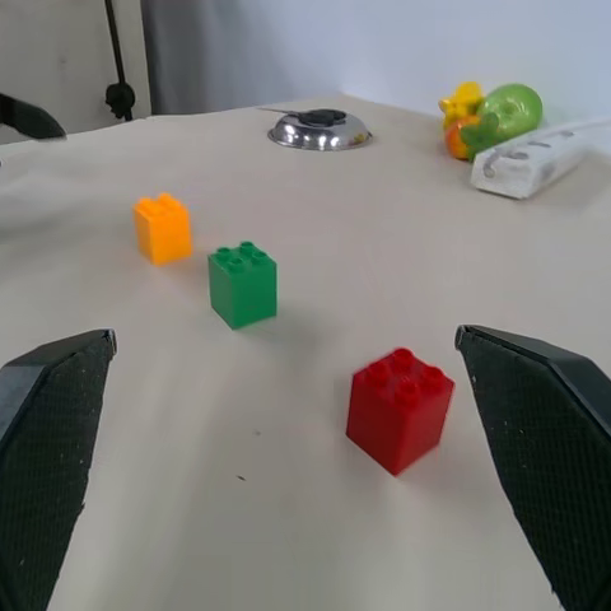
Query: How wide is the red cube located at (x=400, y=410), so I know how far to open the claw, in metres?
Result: 0.051 metres.
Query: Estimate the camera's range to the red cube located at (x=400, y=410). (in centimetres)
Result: 20.5 centimetres.
